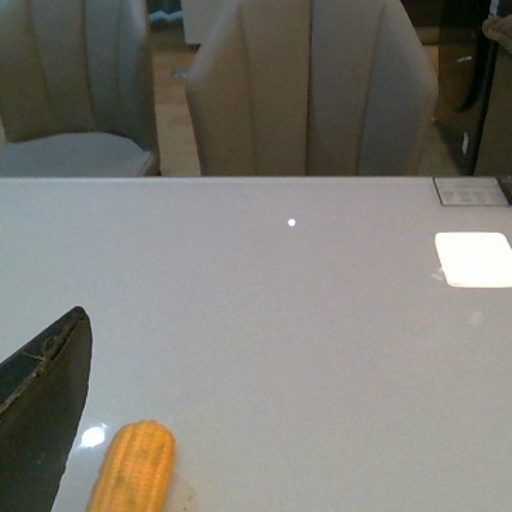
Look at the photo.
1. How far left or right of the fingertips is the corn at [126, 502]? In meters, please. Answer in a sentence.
The lateral move that lines the hand up with the corn at [126, 502] is 0.106 m left.
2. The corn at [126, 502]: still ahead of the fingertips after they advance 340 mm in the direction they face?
No.
